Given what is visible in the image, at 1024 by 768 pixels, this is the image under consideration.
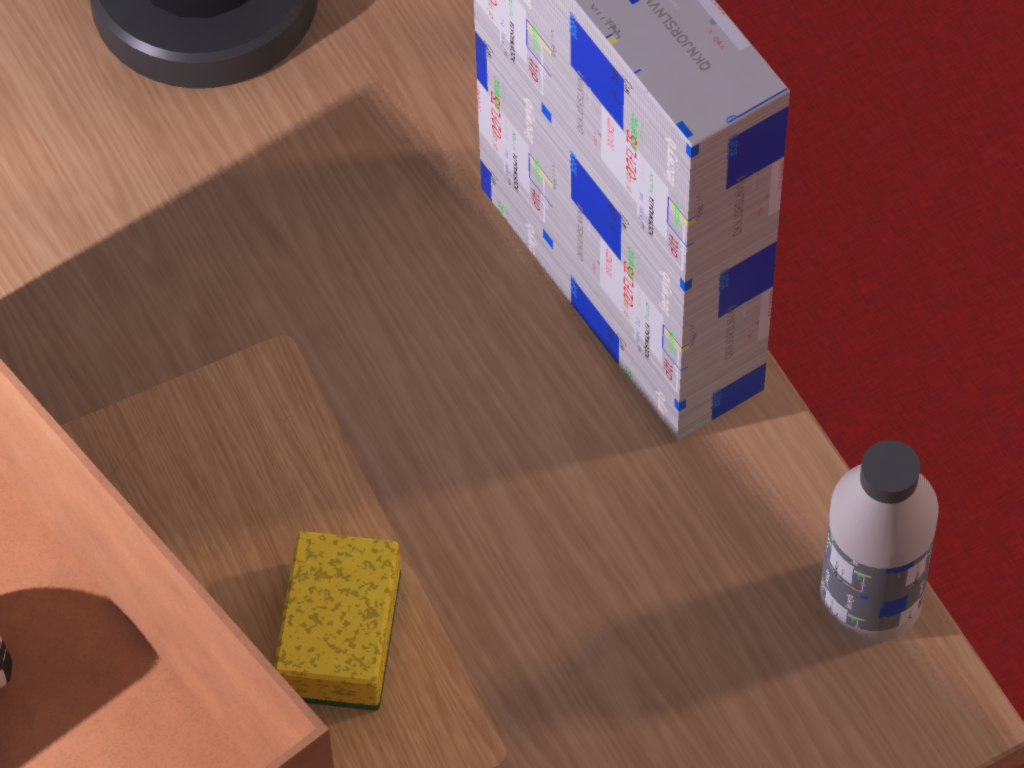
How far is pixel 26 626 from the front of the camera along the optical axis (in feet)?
7.027

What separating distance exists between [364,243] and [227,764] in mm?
331

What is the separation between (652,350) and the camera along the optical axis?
2.148 m

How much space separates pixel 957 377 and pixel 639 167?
108.1 cm

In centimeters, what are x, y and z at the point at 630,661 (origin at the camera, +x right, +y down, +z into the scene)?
(6.4, 15.0, 213.0)

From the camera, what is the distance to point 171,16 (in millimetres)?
2295

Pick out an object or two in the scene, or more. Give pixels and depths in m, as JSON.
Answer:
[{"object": "box", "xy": [642, 182], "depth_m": 2.018}]

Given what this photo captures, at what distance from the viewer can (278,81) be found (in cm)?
231.4

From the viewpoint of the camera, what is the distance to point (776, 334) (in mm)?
3070

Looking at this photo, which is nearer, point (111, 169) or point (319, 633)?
point (319, 633)

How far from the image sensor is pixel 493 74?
84.45 inches

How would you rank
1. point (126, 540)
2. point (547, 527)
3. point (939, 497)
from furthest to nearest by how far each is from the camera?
point (939, 497)
point (547, 527)
point (126, 540)

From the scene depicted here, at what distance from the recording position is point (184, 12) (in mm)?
2290

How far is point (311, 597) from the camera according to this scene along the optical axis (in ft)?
6.922

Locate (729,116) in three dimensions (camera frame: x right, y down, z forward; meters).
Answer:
(0.107, -0.131, 1.934)

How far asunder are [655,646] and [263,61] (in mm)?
432

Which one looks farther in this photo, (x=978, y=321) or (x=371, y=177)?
(x=978, y=321)

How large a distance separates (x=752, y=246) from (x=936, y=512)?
0.551 ft
